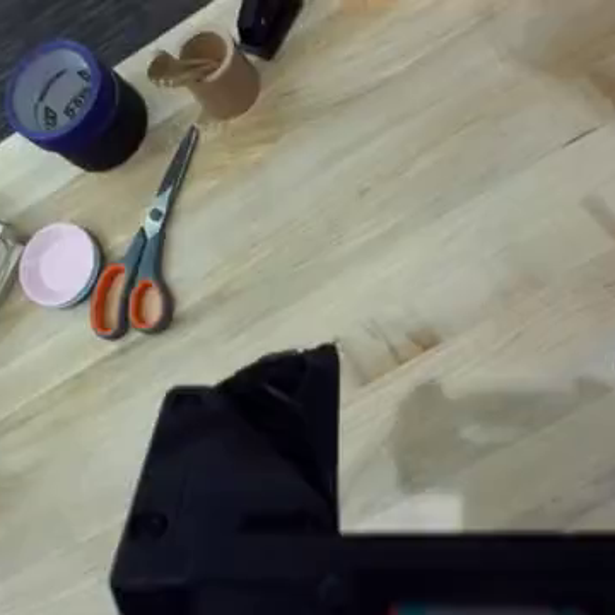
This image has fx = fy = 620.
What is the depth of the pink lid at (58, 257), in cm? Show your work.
Actual size ≈ 7.9 cm
Opposite edges: (58, 222), (58, 306)
Size in the image = 306 − 222 = 84 px
Depth = focal length × actual size ÷ size in the image = 620 × 7.9 ÷ 84 = 58.3 cm
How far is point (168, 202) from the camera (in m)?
0.568
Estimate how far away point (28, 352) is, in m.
0.583
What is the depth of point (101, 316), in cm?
55.9
